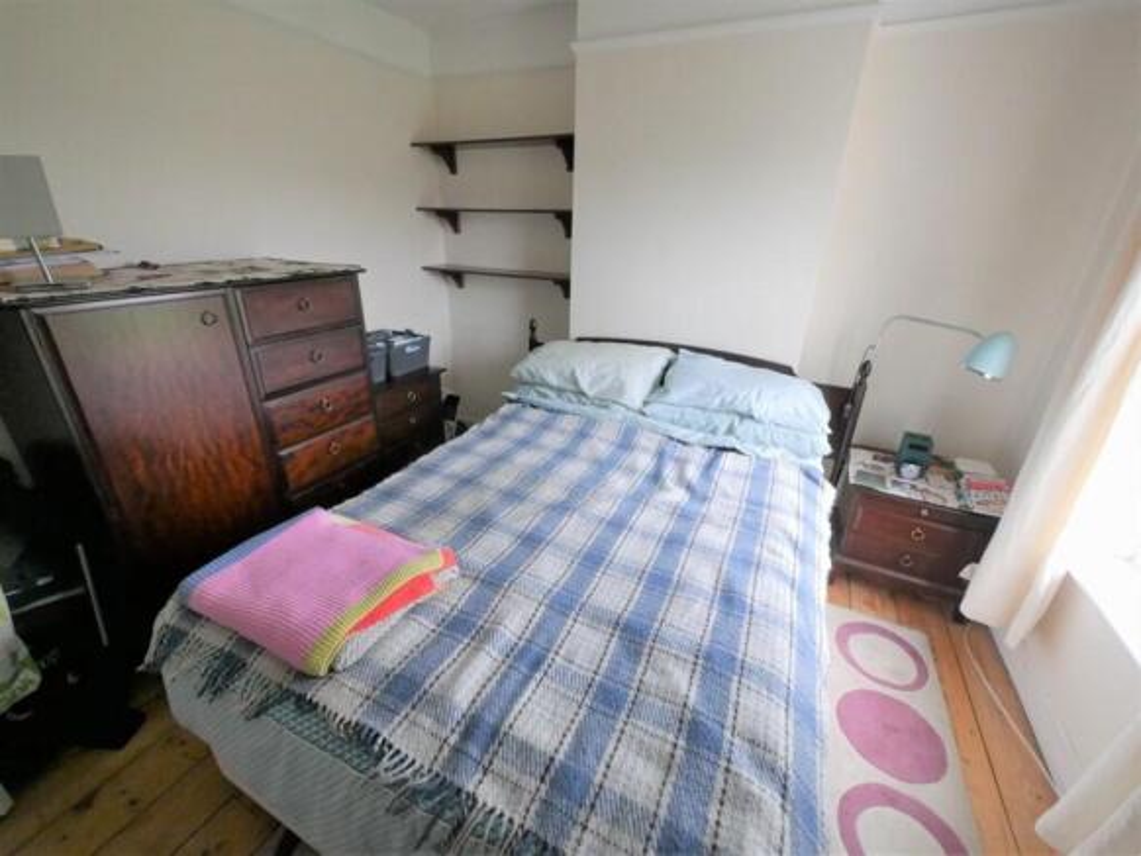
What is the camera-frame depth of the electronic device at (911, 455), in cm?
194.4
